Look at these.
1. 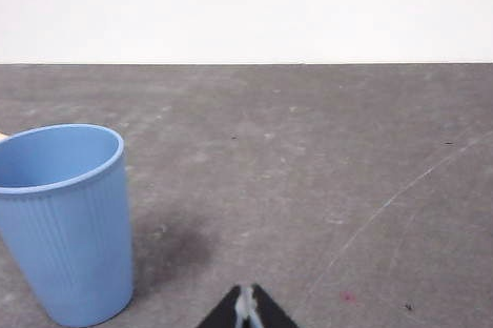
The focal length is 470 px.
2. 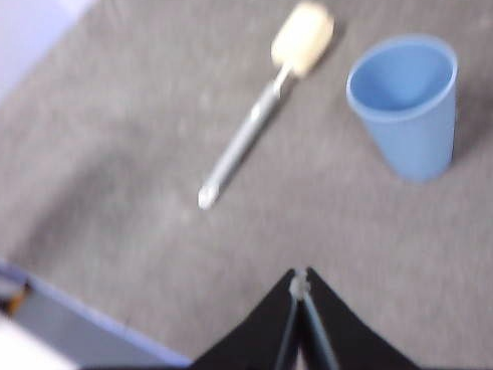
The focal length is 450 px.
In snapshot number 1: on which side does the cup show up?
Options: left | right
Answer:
left
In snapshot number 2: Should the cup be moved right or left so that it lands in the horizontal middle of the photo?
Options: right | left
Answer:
left
